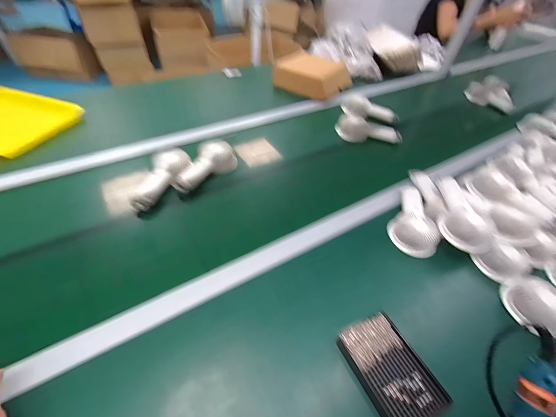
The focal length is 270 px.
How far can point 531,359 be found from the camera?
26.5cm

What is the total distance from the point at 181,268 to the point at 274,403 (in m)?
0.33

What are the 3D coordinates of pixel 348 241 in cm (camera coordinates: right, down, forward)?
(13.7, 6.4, 51.9)

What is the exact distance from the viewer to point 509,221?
516 mm

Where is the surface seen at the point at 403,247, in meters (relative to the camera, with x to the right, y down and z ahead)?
(0.246, 0.076, 0.527)

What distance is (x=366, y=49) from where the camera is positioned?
1033mm

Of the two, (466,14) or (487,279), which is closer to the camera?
(487,279)

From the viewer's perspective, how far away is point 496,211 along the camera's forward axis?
1.724 feet

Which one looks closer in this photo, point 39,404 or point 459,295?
point 39,404

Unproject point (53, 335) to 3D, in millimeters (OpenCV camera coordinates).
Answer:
(-624, 353, 745)

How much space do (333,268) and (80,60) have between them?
2763mm

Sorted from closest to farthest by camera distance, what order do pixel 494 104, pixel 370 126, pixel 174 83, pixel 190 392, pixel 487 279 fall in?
pixel 190 392
pixel 487 279
pixel 370 126
pixel 494 104
pixel 174 83

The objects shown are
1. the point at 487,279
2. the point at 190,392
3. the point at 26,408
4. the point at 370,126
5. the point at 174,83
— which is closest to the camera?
the point at 26,408

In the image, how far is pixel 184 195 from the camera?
604 mm

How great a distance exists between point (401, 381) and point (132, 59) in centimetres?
257.9

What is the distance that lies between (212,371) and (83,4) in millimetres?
2470

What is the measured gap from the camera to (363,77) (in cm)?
103.3

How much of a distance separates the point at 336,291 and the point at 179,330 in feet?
0.95

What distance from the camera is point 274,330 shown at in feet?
1.63

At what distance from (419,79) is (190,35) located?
1.86 metres

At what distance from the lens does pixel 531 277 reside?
470mm

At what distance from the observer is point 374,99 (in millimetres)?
1321
